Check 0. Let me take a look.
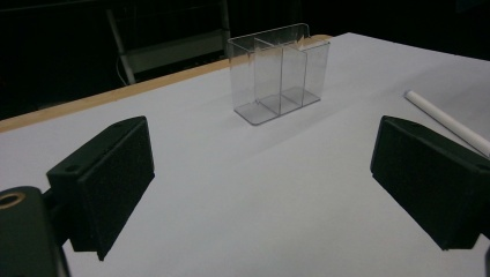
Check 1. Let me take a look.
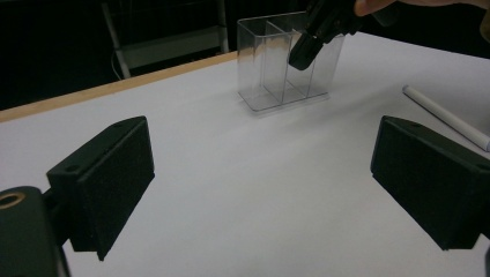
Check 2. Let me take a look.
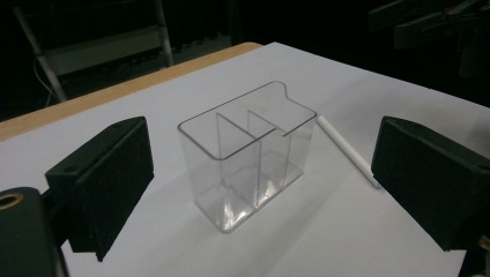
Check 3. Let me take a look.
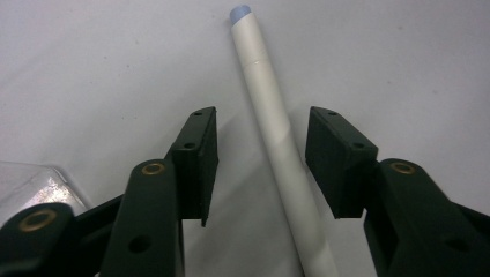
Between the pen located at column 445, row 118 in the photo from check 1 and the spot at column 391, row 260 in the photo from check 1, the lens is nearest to the spot at column 391, row 260 in the photo from check 1.
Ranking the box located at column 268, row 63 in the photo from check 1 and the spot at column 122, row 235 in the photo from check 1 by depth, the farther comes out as the box located at column 268, row 63 in the photo from check 1.
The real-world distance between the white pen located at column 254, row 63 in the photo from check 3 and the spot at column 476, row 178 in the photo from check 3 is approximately 0.111 metres.
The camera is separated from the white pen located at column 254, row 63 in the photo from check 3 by 0.107 metres.
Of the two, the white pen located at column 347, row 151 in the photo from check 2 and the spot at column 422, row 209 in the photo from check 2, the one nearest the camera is the spot at column 422, row 209 in the photo from check 2.
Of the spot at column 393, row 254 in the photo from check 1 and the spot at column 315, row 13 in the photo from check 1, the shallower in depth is the spot at column 393, row 254 in the photo from check 1.
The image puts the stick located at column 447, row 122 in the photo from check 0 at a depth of 0.304 metres.
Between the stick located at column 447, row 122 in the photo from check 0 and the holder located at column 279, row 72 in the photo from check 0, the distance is 0.215 metres.
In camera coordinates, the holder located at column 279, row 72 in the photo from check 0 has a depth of 0.319 metres.
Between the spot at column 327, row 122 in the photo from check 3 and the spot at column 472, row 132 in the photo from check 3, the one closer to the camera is the spot at column 327, row 122 in the photo from check 3.
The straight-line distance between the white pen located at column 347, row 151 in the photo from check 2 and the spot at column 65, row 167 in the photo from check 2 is 0.319 metres.
